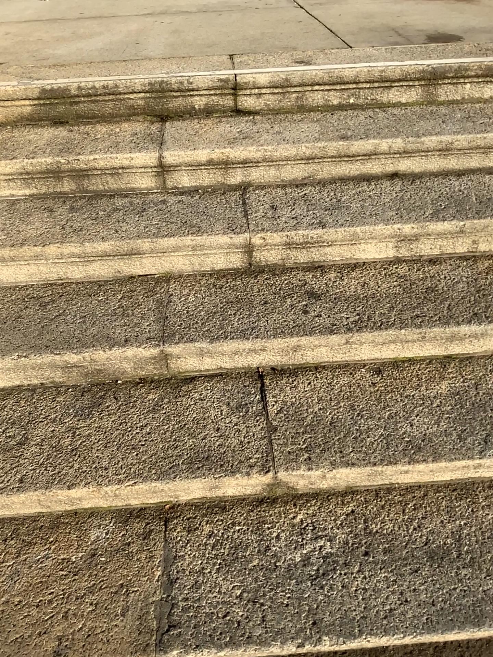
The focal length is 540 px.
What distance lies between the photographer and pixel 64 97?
6.19ft

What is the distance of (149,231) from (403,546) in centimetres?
108

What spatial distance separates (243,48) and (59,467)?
1.91 meters

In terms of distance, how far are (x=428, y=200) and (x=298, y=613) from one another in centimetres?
124

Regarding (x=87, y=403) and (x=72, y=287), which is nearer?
(x=87, y=403)

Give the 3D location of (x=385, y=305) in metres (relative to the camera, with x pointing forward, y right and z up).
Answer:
(1.49, 0.38, 0.04)

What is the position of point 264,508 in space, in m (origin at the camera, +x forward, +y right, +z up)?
(1.30, 0.05, -0.45)

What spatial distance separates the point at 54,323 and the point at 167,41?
1550 millimetres

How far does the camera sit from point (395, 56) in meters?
1.99

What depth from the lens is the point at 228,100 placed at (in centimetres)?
192

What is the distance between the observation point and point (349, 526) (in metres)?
1.26

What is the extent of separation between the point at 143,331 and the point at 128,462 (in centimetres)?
35

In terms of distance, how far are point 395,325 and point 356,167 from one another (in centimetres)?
60

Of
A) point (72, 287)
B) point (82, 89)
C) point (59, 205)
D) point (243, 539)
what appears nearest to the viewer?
point (243, 539)

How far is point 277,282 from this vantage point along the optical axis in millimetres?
1601

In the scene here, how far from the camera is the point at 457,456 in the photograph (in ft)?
4.08

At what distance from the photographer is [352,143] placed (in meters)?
1.76

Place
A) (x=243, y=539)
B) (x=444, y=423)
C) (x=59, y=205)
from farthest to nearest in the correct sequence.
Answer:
(x=59, y=205) → (x=444, y=423) → (x=243, y=539)

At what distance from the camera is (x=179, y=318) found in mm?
1473

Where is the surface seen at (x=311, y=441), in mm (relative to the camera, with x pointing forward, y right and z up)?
(1296, 156, -286)

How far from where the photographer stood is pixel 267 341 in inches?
54.6

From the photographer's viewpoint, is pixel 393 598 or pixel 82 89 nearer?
pixel 393 598

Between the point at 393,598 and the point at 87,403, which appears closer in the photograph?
the point at 393,598
